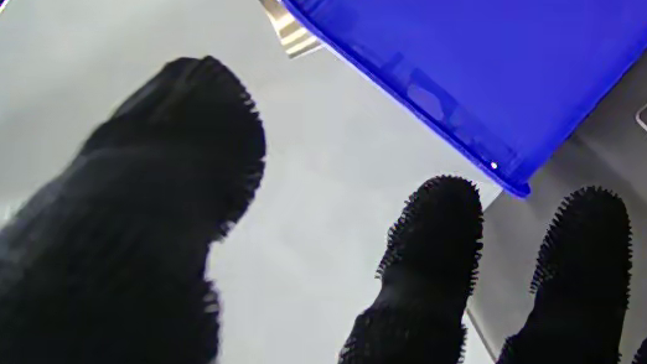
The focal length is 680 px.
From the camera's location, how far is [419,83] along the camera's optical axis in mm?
428

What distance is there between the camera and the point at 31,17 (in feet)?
3.69

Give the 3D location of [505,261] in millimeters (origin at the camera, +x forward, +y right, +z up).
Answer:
(556, 152, -68)

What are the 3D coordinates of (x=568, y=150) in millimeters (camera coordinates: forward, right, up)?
(546, 207, 26)

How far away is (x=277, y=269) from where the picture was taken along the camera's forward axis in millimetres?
743

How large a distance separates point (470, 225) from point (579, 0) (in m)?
0.33

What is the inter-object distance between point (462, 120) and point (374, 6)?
94 millimetres

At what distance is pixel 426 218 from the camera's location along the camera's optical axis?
0.437 ft

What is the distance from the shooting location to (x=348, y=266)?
0.68 meters

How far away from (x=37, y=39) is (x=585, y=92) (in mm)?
919

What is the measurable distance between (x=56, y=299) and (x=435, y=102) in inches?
14.99

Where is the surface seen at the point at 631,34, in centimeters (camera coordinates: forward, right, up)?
(41.6, 20.4, 9.8)

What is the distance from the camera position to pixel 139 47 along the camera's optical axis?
1012mm

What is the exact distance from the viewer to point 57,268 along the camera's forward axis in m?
0.07

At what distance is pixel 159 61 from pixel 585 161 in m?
0.64

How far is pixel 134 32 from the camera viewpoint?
102.2 cm

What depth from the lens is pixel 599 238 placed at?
0.12 metres
